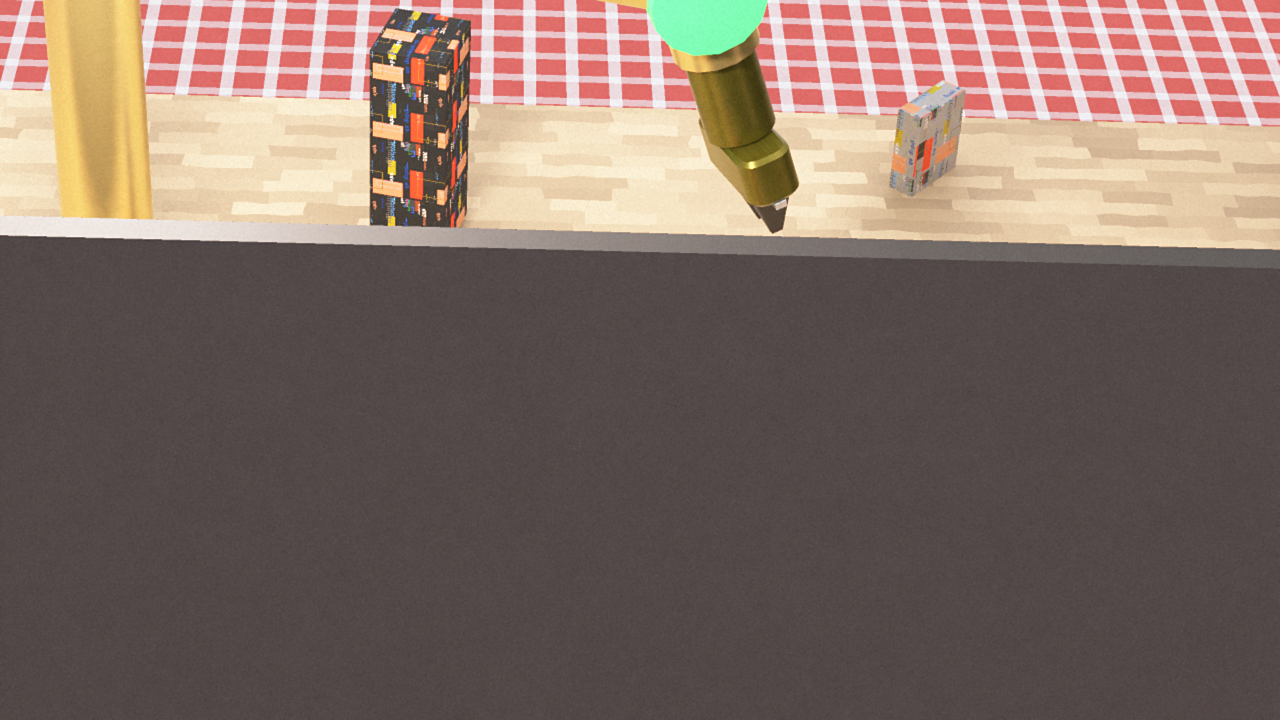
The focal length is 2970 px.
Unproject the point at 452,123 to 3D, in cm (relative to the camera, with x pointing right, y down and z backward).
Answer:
(-16.2, -20.4, -256.3)

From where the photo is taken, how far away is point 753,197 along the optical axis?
2.371 m

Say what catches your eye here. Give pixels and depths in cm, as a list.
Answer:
- box (419,121): 254.2 cm

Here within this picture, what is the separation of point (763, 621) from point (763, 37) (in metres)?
2.337

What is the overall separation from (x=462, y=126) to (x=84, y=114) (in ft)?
1.570

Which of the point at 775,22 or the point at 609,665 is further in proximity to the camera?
the point at 775,22

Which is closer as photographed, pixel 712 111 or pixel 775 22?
pixel 712 111

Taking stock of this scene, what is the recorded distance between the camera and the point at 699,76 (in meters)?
2.342

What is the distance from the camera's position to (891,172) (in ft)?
9.005

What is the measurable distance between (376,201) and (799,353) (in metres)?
0.886

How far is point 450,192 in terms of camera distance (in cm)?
260.3

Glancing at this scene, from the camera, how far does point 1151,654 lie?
1946 mm

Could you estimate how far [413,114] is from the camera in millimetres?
2540

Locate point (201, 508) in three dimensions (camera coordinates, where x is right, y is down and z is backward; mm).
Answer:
(-272, 92, -1846)

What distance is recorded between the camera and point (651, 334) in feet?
5.831

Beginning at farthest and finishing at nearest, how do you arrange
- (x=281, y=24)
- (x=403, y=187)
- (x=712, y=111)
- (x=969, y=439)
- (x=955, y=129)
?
(x=281, y=24), (x=955, y=129), (x=403, y=187), (x=712, y=111), (x=969, y=439)

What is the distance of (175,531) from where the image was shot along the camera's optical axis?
1.856 m

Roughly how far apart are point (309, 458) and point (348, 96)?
7.239 ft
